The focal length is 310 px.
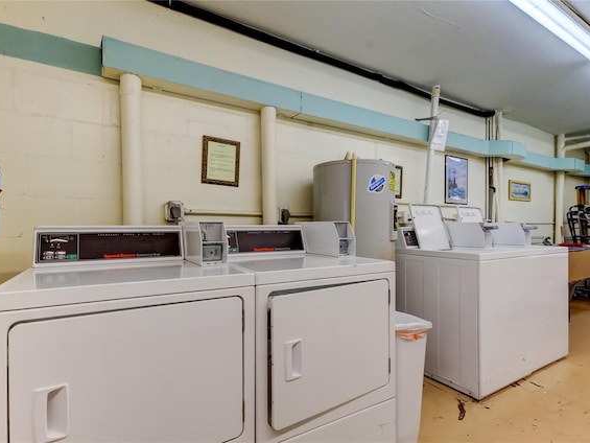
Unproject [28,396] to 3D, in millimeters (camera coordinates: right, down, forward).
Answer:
(-699, 459, 802)

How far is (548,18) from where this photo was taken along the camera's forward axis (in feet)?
6.50

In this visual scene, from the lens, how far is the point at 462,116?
373cm

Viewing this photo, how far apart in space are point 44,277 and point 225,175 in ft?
4.41

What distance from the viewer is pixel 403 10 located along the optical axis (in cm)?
210

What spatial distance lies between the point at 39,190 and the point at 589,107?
18.3 ft

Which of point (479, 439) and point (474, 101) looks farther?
point (474, 101)

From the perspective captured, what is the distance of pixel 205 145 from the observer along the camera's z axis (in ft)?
7.06

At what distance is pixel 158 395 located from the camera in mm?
962

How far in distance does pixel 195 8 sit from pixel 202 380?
7.43 ft

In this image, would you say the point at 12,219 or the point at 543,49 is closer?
the point at 12,219

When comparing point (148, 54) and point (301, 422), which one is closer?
point (301, 422)

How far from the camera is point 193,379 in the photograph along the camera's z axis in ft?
3.34

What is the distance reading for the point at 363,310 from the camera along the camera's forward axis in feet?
4.53

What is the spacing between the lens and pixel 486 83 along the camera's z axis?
10.3ft

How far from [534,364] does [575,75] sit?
8.95ft

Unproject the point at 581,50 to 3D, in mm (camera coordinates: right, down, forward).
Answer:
(2159, -1289, 2371)

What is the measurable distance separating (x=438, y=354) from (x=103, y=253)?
2275 millimetres

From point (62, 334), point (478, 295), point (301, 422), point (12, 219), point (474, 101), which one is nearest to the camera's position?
point (62, 334)

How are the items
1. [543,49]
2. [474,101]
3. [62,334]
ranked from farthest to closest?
[474,101] → [543,49] → [62,334]

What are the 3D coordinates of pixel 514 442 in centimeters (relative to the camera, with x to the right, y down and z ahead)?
(118, 119, 168)

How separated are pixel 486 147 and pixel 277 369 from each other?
3.82m

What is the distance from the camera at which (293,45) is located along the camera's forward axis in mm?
2467
